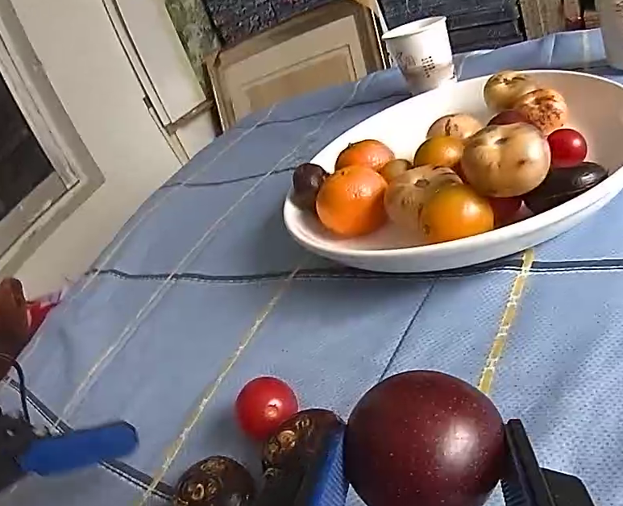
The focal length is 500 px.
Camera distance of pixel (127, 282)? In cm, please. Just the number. 48.4
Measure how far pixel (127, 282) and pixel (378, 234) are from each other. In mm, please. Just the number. 291
